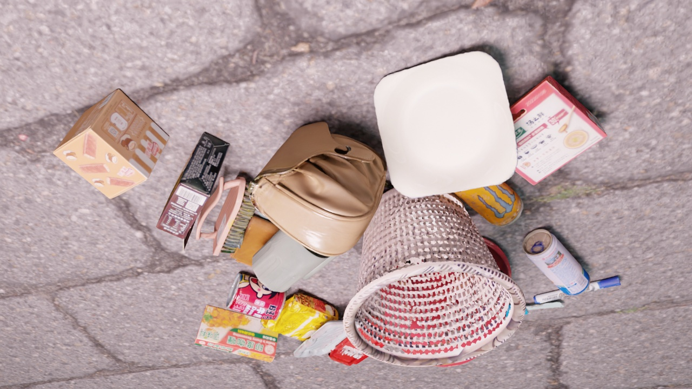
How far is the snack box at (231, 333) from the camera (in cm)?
98.7
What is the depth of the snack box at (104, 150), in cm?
66.3
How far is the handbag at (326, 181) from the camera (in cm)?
61.8
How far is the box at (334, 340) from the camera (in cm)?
99.0
